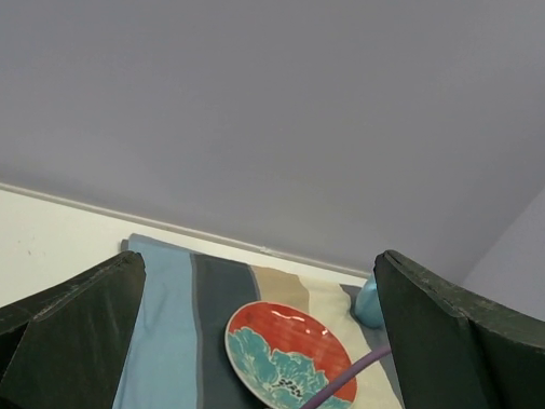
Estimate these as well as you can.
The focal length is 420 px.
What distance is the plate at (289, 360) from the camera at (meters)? 0.633 m
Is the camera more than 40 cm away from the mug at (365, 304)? Yes
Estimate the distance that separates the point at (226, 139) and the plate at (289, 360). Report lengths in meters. 0.388 m
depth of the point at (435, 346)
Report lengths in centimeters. 9.6 cm
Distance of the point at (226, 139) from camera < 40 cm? No
